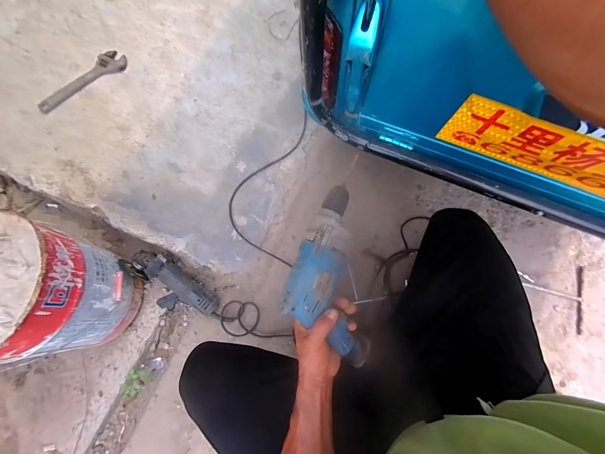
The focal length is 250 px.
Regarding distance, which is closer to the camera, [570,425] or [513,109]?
[570,425]

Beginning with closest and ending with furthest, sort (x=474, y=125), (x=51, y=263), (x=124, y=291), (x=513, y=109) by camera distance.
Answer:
(x=513, y=109)
(x=474, y=125)
(x=51, y=263)
(x=124, y=291)

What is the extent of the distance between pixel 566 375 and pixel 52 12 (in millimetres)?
1908

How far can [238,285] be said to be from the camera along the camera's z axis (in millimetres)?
806

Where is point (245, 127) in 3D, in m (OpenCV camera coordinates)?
(-0.193, -0.337, 0.860)

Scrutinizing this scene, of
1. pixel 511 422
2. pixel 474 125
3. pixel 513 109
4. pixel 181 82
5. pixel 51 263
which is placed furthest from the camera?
pixel 181 82

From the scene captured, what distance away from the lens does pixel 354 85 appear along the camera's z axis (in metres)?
0.355

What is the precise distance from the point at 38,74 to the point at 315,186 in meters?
0.931

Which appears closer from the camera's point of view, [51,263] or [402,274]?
[51,263]

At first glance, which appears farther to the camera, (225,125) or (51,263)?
(225,125)

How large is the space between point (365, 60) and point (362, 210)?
1.776 feet

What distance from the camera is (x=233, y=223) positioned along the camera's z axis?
805 mm

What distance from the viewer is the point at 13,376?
0.779m

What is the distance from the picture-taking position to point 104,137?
78.5cm

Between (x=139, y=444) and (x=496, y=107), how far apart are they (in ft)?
3.665

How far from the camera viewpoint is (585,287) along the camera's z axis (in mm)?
750

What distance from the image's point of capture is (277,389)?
1.798 ft

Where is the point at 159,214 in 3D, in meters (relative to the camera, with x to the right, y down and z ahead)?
(-0.432, -0.038, 0.772)

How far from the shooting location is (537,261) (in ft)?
2.556

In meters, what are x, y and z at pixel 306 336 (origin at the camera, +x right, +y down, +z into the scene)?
(0.007, 0.171, 0.396)

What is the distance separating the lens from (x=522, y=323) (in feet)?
1.465

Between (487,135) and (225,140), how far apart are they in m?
0.715

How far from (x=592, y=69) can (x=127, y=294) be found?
92.6cm
